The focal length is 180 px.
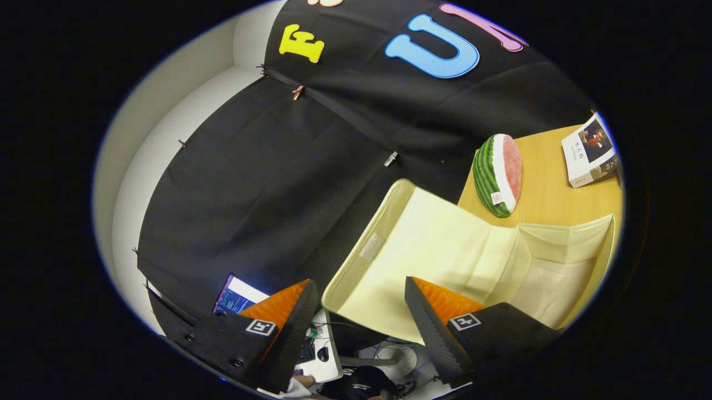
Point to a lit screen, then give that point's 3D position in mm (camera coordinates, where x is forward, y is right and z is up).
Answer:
(236, 297), at (539, -521, -436)

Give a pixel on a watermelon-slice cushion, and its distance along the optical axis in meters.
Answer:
(498, 175), 0.365 meters

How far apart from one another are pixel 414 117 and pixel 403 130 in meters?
0.109

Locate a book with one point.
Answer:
[589,150]

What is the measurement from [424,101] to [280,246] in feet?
3.233

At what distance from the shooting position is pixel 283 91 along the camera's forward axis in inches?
31.55

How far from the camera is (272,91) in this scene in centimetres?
78.5

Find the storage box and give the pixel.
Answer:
(562, 244)

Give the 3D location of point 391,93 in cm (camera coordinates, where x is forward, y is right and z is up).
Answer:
(64.1, 13.5, 56.8)

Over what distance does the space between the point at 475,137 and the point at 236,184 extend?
1130 millimetres

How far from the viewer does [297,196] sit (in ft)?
2.699

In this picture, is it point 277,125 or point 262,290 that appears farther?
point 277,125

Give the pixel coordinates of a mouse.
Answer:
(323,353)

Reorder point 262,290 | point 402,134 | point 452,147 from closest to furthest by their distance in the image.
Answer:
1. point 262,290
2. point 452,147
3. point 402,134

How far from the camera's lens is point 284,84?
0.802 m

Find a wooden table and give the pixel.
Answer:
[548,194]

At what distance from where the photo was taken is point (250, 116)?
2.478 feet

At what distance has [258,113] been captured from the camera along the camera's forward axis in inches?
30.27

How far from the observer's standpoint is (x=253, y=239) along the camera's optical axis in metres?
0.760

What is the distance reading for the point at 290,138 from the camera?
0.815m

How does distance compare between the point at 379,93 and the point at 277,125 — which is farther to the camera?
the point at 277,125

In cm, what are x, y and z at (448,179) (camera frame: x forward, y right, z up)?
(92.8, 48.7, 17.5)

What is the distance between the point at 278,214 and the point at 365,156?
0.550m
